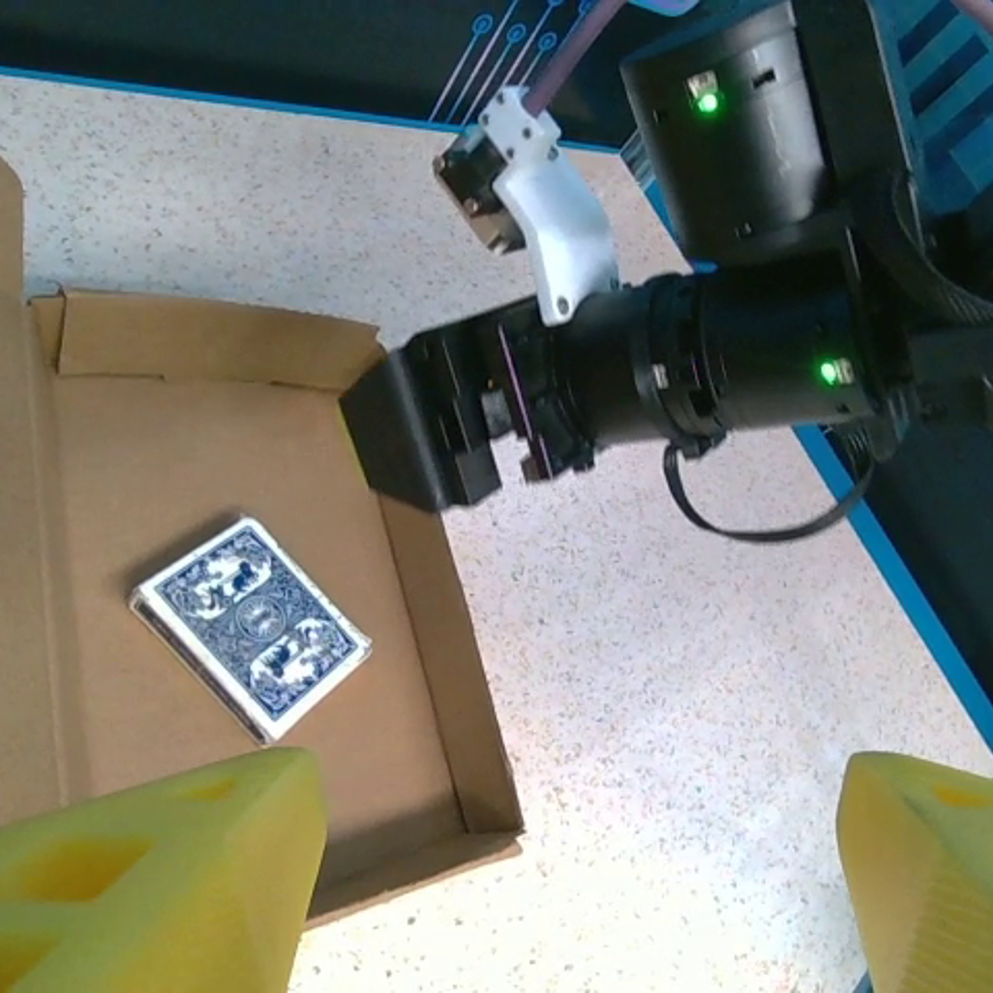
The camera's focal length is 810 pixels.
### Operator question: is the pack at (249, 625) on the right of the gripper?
no

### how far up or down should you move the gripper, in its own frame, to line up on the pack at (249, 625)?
It's 14.7 cm down in the gripper's frame.

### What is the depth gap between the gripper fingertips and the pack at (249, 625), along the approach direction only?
The pack at (249, 625): 23.0 cm.

